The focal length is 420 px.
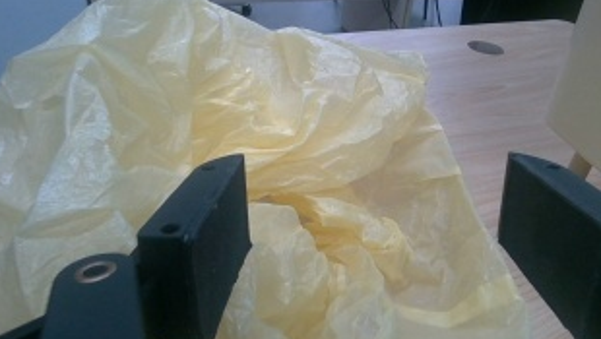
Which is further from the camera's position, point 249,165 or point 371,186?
point 371,186

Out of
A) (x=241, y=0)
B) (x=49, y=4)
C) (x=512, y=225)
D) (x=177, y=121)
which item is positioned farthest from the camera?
(x=241, y=0)

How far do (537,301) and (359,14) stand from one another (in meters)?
1.921

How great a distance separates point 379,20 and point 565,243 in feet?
6.127

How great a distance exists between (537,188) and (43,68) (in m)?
0.136

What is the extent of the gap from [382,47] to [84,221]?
480 mm

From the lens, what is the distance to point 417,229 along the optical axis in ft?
0.679

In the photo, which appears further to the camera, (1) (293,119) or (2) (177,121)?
(1) (293,119)

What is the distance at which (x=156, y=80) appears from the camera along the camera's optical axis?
0.143 m

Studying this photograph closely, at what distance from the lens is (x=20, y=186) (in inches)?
4.59

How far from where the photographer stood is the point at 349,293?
167 millimetres

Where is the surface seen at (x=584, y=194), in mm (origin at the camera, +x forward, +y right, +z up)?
(75, 53, -5)

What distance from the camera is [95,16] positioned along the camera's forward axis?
0.446 ft

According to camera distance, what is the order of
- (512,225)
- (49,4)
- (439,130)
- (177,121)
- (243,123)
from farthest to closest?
1. (49,4)
2. (439,130)
3. (243,123)
4. (177,121)
5. (512,225)

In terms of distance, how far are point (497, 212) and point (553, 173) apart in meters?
0.225

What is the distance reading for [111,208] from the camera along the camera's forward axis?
10.0 centimetres

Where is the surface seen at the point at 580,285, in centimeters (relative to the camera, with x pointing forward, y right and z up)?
(7.1, 4.9, -2.1)

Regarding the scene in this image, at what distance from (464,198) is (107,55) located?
0.160m

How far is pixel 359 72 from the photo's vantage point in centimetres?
20.4

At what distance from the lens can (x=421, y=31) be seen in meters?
0.580

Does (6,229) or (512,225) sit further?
(6,229)

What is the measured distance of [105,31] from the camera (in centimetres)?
13.2

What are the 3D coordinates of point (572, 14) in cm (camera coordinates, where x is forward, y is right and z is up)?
(136.0, 93.9, 53.5)
